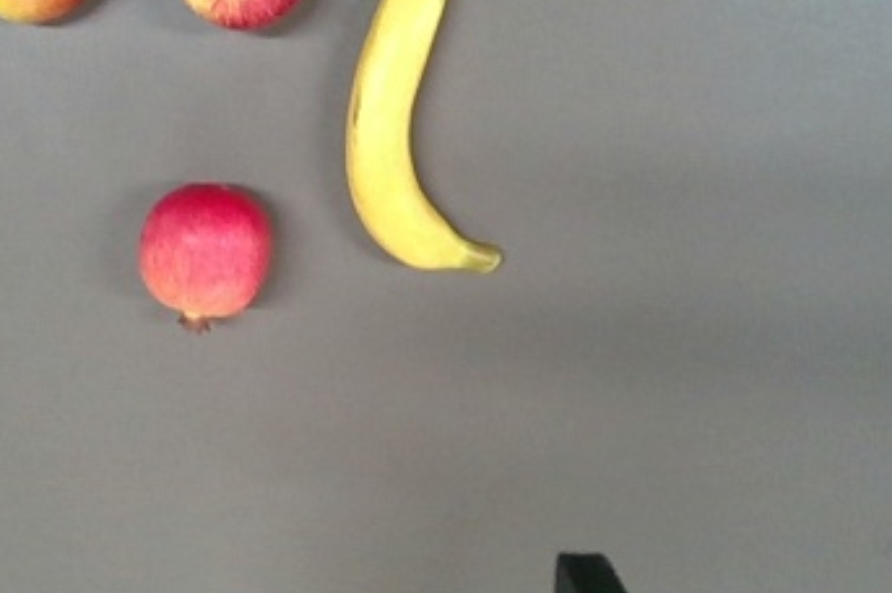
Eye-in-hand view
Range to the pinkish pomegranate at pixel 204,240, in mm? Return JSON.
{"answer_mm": 565}
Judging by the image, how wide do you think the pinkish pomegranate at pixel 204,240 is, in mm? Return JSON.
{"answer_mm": 79}
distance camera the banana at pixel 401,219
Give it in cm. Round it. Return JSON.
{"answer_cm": 59}
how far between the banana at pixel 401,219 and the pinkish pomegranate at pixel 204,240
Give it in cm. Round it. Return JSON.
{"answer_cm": 11}
